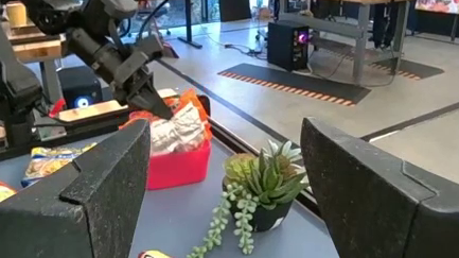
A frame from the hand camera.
If the photo is revealed on screen with an upward wipe, which of the packet at pixel 173,124 or the plant at pixel 259,186 shows up first? Answer: the plant
Is it untrue that the packet at pixel 173,124 is not left of the plant at pixel 259,186? Answer: yes
If the plant at pixel 259,186 tows the packet at pixel 173,124 behind it, which way is the pair heading in the image, left or right? Answer: right
Were the photo printed and hung upside down on a wall, which of the plant at pixel 259,186 or the packet at pixel 173,124 would be seen nearer the floor? Answer: the packet
